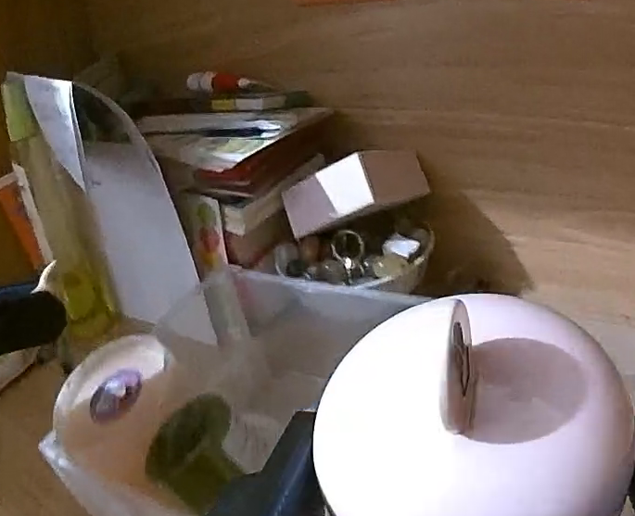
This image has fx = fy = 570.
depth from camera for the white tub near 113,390 24 cm.
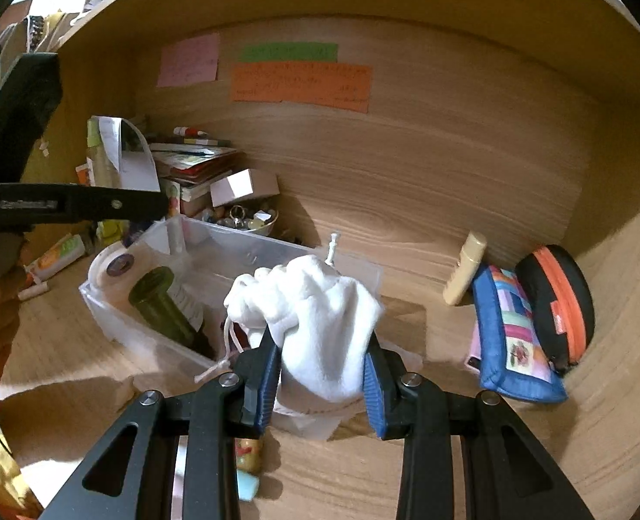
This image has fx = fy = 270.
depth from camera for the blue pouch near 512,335 21 cm.
